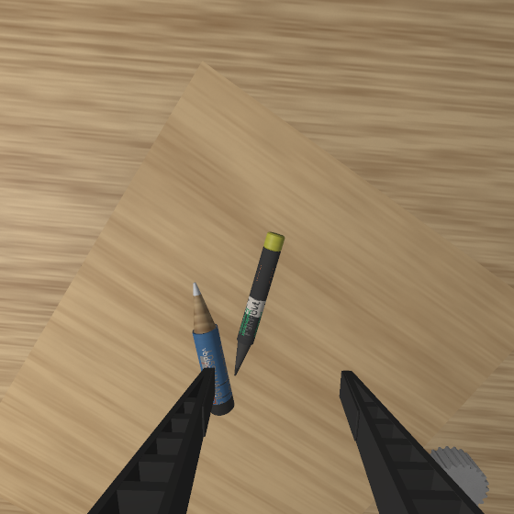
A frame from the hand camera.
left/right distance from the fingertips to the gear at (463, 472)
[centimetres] Right by 14.2 cm.
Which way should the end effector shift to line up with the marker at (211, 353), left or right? Left.
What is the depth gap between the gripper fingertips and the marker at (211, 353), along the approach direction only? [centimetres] Approximately 7.0 cm.
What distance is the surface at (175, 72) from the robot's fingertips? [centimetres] Approximately 19.5 cm.
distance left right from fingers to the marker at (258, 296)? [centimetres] Left by 1.0 cm.
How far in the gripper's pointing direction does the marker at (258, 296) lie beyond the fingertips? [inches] Approximately 3.1 in.
